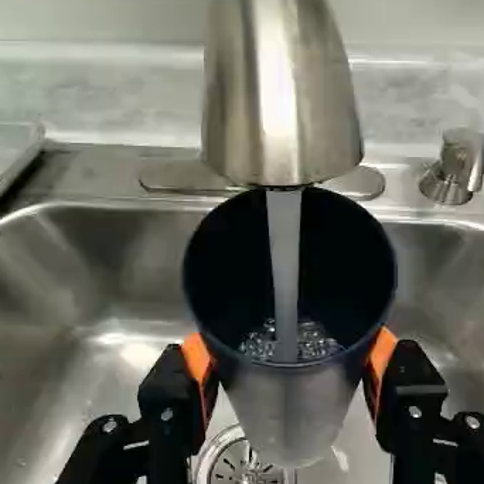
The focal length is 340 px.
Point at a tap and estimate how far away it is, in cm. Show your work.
Position in the image: (452, 179)
Endpoints: (440, 158), (481, 178)
Apparent size = √((481 - 440)² + (178 - 158)²) = 46 px
True size ≈ 3.9 cm
Depth = focal length × true size / apparent size = 340 × 3.9 / 46 = 28.8 cm
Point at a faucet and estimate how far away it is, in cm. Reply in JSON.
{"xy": [279, 111], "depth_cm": 9.2}
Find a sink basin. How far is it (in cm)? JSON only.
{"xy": [37, 331], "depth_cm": 37.0}
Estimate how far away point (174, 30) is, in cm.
34.6
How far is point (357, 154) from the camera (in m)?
0.101
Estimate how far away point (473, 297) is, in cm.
32.7
